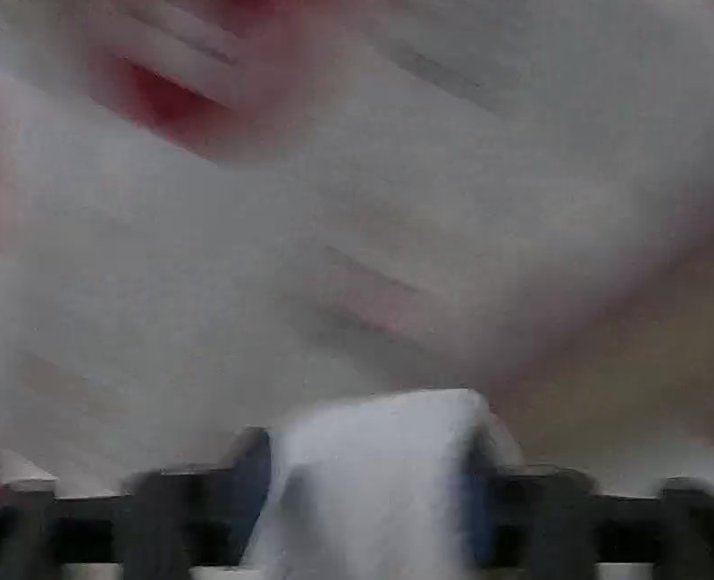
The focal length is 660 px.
- In three-dimensional space, how far apart are the surface at x=435, y=302 and the surface at x=404, y=165? Round it. Don't use digits.
- ten centimetres
- What's the camera depth reading for the surface at x=404, y=165? Round it. Don't use digits.
- forty-five centimetres
- Give me the range from the camera to the surface at x=535, y=257. Round it. Don't use digits.
- forty-four centimetres
- Could you tell me how far apart the surface at x=535, y=257 and the surface at x=358, y=261 really are? Round it. Don't use digits.
- thirteen centimetres
